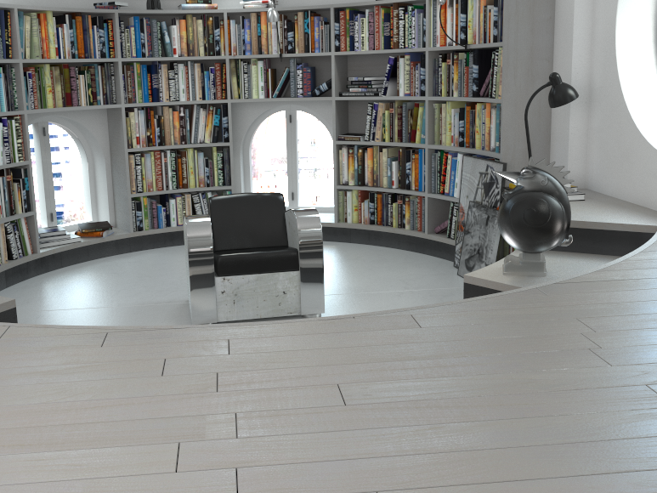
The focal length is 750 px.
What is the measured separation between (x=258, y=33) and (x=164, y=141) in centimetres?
125

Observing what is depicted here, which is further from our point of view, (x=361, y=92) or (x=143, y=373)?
(x=361, y=92)

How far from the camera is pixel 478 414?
1.84 meters

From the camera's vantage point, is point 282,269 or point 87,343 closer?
point 87,343

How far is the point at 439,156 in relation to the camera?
19.7ft

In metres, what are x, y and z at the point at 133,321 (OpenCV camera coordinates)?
(-1.22, 0.47, 4.68)

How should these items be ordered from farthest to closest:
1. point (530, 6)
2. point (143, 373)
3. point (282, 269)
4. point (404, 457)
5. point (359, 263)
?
point (359, 263) → point (530, 6) → point (282, 269) → point (143, 373) → point (404, 457)

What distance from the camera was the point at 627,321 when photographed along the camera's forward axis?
247cm

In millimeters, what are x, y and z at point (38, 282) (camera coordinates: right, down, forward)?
(-2189, 274, 5601)

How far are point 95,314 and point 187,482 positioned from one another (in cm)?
350

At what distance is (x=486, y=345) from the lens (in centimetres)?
228

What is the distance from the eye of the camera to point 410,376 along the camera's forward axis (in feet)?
6.78

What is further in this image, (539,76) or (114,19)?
(114,19)

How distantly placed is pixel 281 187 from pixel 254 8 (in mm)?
24728

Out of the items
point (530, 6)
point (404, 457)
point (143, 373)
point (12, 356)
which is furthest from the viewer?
point (530, 6)

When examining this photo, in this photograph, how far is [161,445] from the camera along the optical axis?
66.8 inches

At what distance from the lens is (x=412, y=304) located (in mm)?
4944

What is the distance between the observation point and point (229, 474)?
1.58 metres

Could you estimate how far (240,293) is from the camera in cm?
454

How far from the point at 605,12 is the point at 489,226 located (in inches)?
60.6

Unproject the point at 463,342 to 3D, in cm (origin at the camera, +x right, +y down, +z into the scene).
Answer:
(41, 29, 231)

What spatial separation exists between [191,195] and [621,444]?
17.9 feet

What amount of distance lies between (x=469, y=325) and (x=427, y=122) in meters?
3.76
